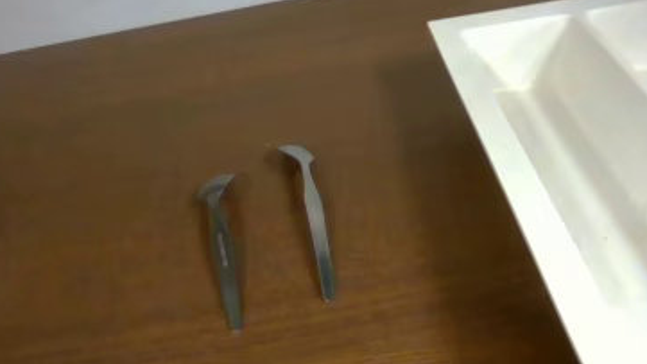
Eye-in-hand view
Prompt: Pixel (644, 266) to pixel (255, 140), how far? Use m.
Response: It's about 0.251 m.

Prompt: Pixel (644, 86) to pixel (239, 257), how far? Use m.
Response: It's about 0.237 m.

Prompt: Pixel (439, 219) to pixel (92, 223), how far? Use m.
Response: It's about 0.217 m.

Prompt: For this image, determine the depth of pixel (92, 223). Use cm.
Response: I'd estimate 36.8 cm.

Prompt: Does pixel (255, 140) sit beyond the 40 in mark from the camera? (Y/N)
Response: N

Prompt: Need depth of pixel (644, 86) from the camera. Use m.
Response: Depth: 0.313 m.

